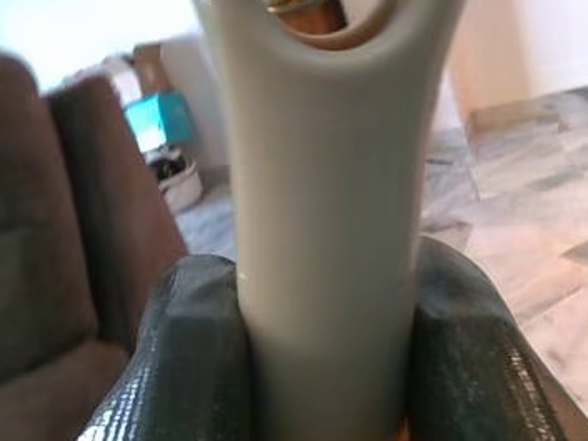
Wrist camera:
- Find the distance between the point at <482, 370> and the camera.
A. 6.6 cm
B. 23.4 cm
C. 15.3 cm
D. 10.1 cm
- A.
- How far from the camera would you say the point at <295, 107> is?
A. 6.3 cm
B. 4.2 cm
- A.
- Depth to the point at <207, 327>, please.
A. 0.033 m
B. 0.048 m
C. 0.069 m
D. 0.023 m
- C.
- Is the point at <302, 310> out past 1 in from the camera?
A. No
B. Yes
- B.
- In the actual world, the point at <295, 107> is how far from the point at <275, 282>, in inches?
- 0.7 in
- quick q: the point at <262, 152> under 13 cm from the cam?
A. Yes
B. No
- A.
